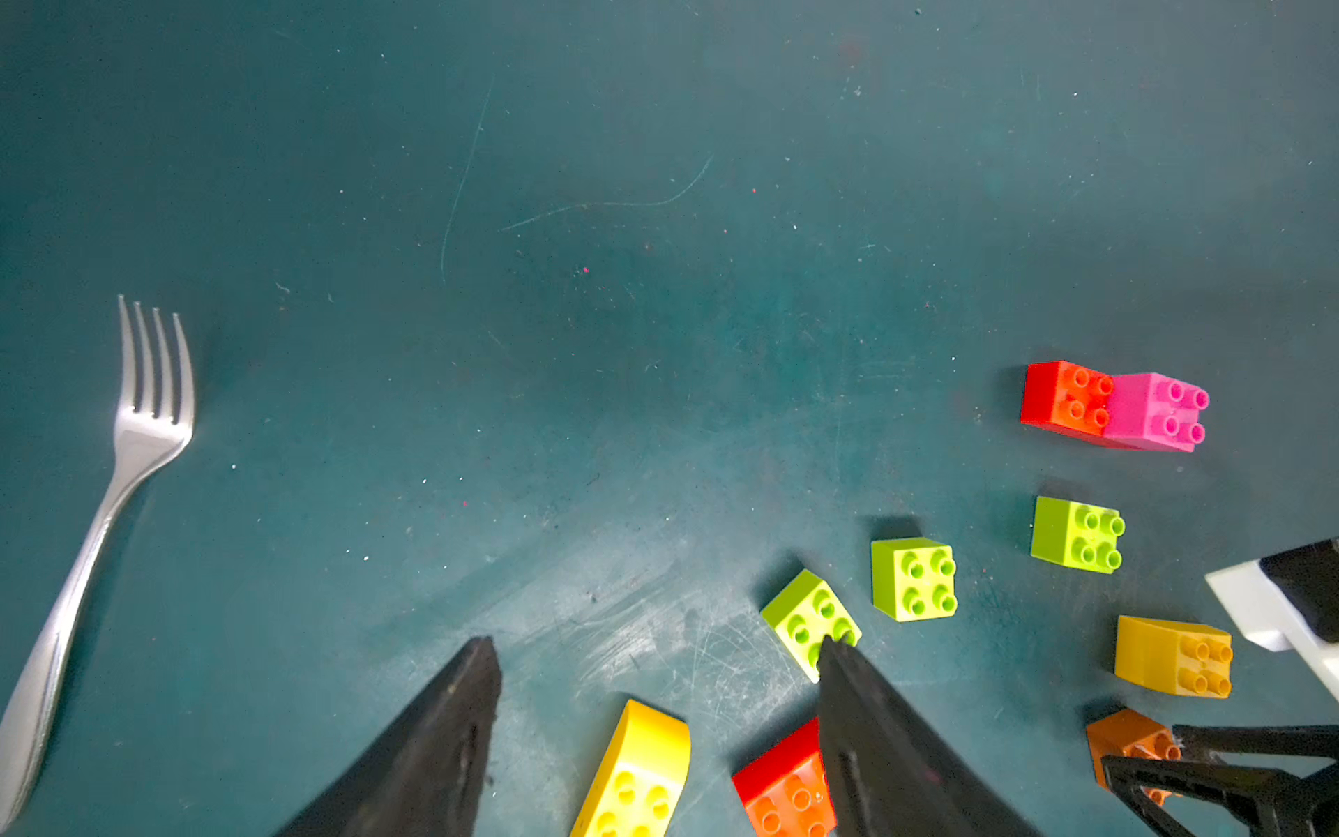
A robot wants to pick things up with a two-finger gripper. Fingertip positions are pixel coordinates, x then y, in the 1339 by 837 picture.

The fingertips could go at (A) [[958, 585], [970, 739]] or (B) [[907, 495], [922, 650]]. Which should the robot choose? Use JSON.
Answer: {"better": "B", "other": "misses"}

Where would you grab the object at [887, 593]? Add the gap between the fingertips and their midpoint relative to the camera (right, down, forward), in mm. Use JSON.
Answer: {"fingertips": [[901, 506], [919, 640]], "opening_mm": 63, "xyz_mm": [124, 78, 236]}

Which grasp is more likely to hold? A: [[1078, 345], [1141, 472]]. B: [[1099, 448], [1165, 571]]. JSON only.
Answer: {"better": "A", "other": "finger_hits_object"}

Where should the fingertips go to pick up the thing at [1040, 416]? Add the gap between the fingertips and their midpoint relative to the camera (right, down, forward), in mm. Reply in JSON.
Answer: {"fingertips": [[1087, 460], [1103, 357]], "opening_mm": 53, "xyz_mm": [231, 1, 250]}

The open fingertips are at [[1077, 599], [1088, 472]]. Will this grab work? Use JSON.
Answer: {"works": true}

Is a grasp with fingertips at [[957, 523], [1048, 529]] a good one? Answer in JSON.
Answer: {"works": false, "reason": "finger_hits_object"}

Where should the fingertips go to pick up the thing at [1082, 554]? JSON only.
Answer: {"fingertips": [[1061, 603], [1080, 466]]}

